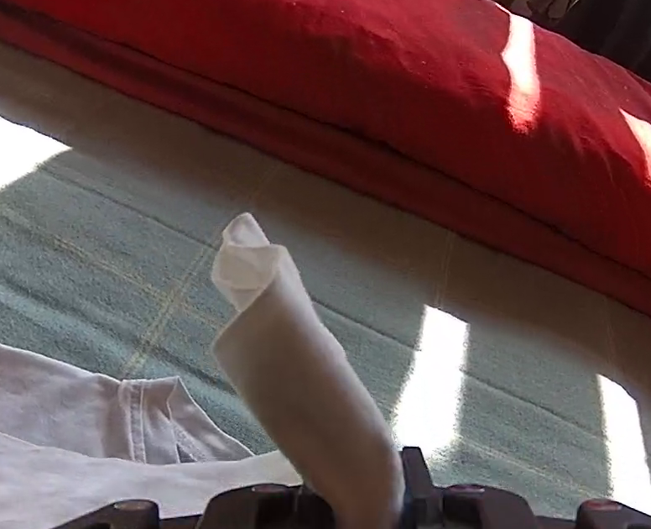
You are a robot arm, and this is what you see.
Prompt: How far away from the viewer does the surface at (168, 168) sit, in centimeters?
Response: Approximately 45.0 centimeters.

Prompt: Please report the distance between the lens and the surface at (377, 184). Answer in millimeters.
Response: Approximately 522 millimeters.

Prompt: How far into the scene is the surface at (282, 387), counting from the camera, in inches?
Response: Approximately 3.9 inches.

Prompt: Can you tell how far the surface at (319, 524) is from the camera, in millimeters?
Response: Approximately 96 millimeters.

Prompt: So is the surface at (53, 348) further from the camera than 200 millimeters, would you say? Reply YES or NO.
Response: YES.

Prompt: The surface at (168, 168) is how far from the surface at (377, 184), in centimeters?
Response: Approximately 17.5 centimeters.

